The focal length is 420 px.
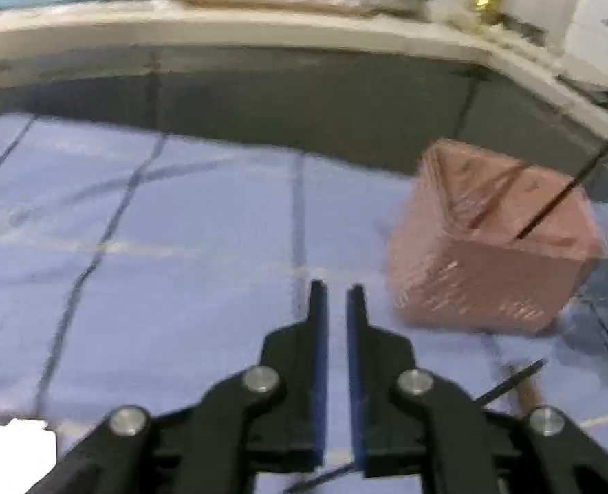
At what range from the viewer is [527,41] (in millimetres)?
969

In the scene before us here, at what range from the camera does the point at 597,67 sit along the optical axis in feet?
3.378

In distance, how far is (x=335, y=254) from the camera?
0.373 m

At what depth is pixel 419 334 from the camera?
0.327 m

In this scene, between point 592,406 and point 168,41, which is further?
point 168,41

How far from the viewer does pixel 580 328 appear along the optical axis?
1.194 ft

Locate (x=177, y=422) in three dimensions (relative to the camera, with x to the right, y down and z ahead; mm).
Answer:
(-25, 36, 77)

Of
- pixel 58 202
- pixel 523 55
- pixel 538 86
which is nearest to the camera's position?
pixel 58 202

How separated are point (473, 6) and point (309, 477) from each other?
1187mm

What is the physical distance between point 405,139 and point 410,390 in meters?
0.892

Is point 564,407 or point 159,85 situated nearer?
point 564,407

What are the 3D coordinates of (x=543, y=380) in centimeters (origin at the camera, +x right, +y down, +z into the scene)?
(20.1, 12.1, 31.1)

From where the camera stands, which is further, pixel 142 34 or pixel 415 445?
pixel 142 34

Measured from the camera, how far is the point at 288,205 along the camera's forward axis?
410 millimetres

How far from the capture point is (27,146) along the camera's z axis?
14.65 inches

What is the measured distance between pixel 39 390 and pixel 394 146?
840 millimetres

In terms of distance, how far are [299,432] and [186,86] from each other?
0.599 m

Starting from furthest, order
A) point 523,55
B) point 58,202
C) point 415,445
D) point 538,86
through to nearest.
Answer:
point 523,55 → point 538,86 → point 58,202 → point 415,445

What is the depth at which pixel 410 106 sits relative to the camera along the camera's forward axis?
0.845 m

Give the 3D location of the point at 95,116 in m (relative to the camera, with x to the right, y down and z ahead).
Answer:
(-0.303, -0.178, 0.535)

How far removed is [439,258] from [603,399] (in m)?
0.227

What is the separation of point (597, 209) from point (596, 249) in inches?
14.45

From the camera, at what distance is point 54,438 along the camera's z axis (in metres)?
0.198
